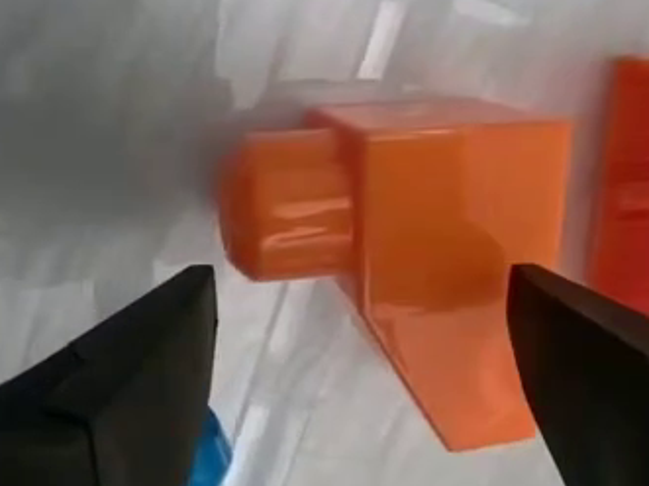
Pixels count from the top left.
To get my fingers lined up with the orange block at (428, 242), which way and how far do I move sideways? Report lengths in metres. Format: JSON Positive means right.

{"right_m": 0.011}

